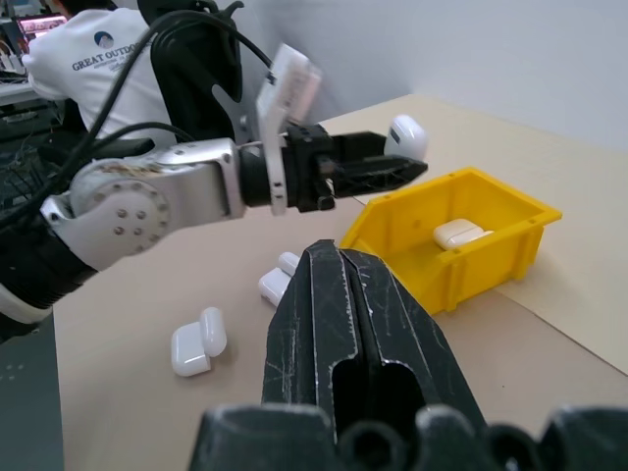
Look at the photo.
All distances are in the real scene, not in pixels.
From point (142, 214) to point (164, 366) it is 155 mm.
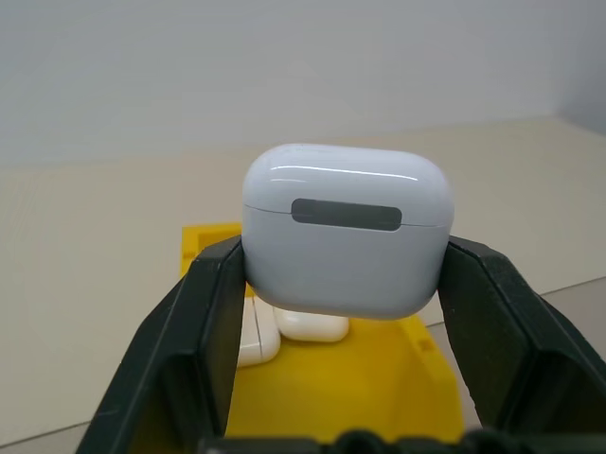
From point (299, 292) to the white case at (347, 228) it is 20 mm.
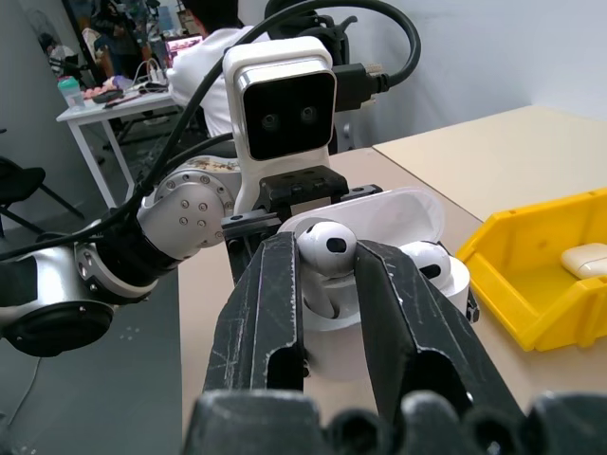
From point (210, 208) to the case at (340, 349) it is 164 mm.
